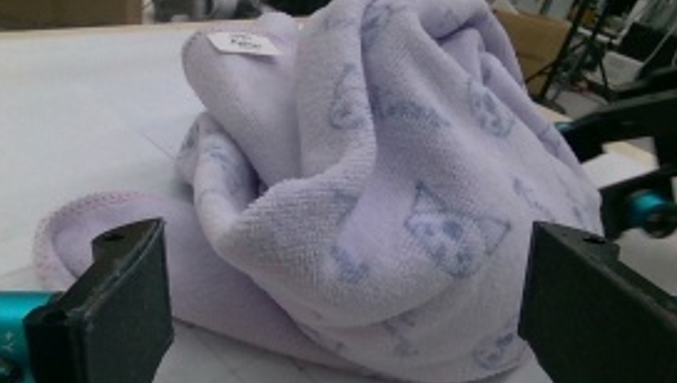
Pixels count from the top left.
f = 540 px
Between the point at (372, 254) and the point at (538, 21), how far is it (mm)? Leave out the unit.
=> 2825
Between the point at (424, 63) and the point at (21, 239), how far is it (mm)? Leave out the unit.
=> 161
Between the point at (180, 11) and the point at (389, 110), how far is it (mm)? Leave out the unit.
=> 2486
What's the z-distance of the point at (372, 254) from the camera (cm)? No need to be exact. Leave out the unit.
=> 14
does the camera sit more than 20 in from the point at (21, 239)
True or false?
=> False.
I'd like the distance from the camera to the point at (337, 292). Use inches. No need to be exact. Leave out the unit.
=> 5
